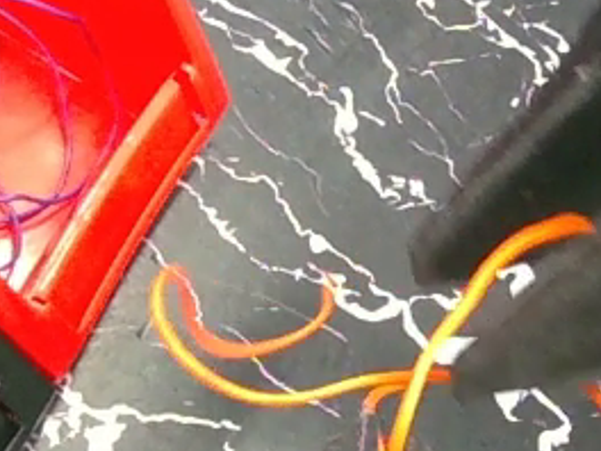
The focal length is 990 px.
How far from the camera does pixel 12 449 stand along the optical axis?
0.998 feet

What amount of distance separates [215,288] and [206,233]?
21 mm

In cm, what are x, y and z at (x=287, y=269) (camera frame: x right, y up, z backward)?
(-0.4, -1.7, -37.8)

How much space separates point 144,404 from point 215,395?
0.025m

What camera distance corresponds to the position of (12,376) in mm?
285

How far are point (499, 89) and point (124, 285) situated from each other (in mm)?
195

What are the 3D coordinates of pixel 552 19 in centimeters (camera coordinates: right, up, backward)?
(12.0, 9.7, -47.0)

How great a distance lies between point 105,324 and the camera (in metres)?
0.347

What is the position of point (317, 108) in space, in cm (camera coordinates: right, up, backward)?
(0.8, 4.7, -40.7)

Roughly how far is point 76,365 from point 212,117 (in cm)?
9.7

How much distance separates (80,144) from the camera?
1.193ft

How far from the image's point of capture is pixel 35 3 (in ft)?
1.103

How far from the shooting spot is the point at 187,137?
34.6 cm

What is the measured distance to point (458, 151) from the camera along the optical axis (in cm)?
42.5

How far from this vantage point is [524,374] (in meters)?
0.168

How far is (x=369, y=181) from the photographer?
404 mm

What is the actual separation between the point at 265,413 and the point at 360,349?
1.84 inches
